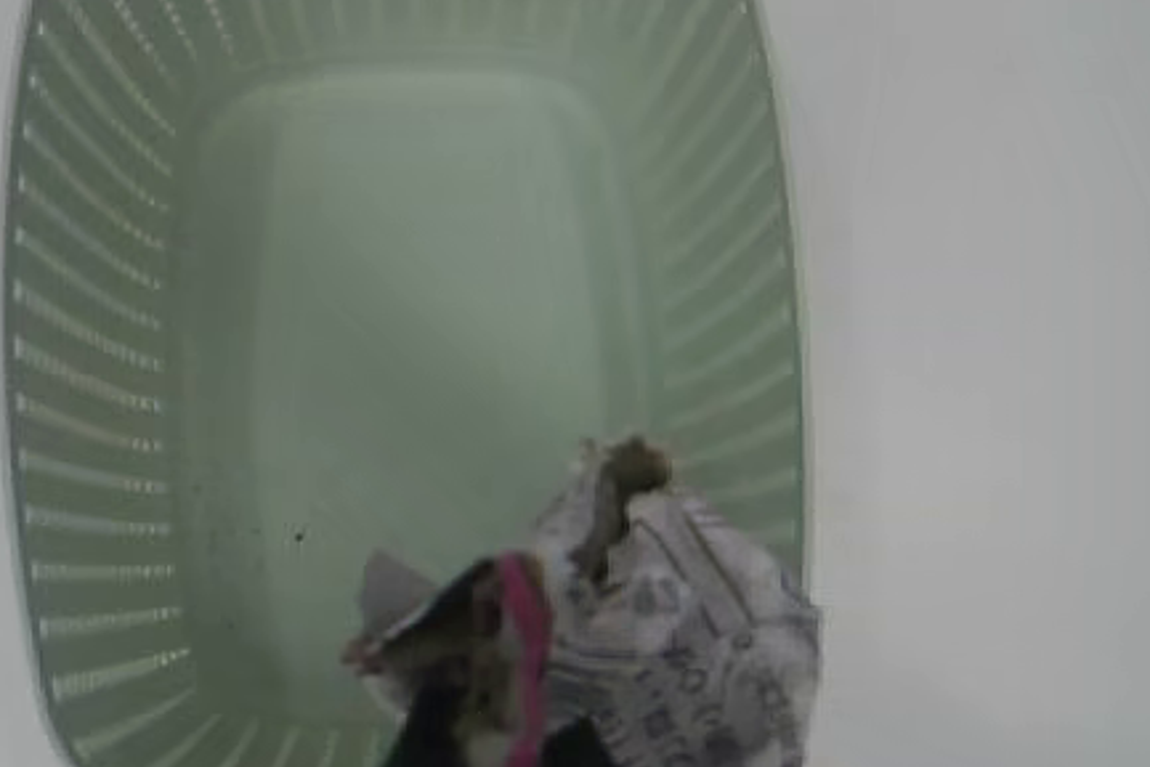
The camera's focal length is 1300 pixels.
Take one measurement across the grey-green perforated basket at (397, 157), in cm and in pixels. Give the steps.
Real size ≈ 15.9 cm
Edges: (6, 356), (798, 356)
Size in the image = 798 - 6 = 792 px
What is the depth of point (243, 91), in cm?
35.2
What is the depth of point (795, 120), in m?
0.366
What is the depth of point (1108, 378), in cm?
35.8
